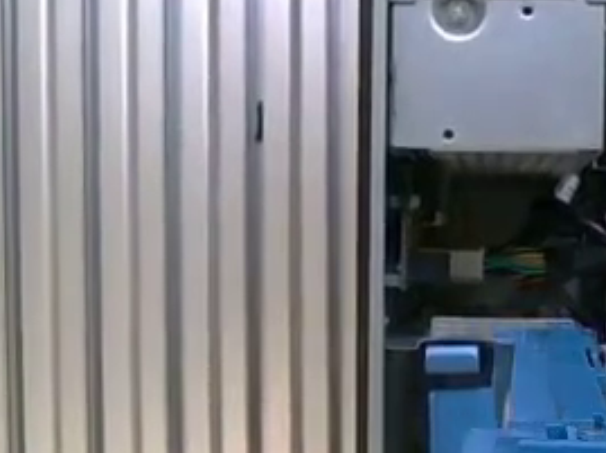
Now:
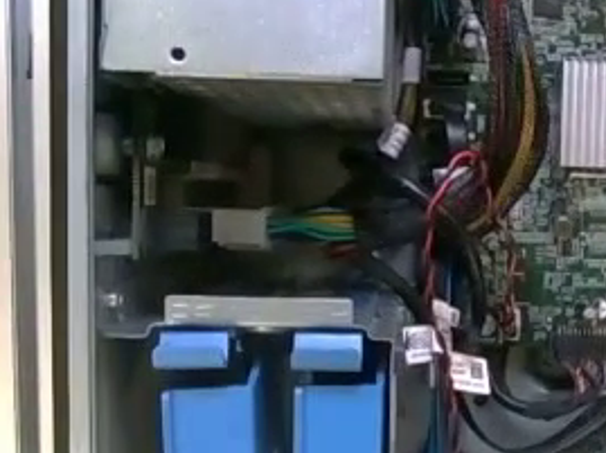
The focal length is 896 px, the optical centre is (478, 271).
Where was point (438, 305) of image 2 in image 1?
out of view
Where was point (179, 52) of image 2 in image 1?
[449, 133]
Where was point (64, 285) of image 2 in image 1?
[362, 309]
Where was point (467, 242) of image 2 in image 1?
out of view
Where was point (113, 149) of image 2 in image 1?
[386, 205]
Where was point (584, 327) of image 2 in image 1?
out of view
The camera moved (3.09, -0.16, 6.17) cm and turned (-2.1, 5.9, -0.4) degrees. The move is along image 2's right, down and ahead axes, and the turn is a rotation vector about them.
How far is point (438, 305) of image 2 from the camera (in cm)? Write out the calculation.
Match in image 1: out of view, so can't triangulate
Depth ≈ 30.5 cm
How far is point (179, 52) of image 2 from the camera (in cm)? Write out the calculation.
Match in image 1: (449, 133)
Lens distortion: small
Corrected for the turn = (449, 133) rotated by (2.1, -5.9, 0.4) degrees = (357, 97)
Disparity in x = 357 - 179 = 178 px
Pixels from centre = 357 - 478 = -121 px
Depth = (focal length * move right - pixels from centre * move ahead) / disparity = (896 * 3.09 - (-121) * 6.17) / 178 = (2768.64 - (-746.57)) / 178 = 3515.21 / 178 = 19.7 cm
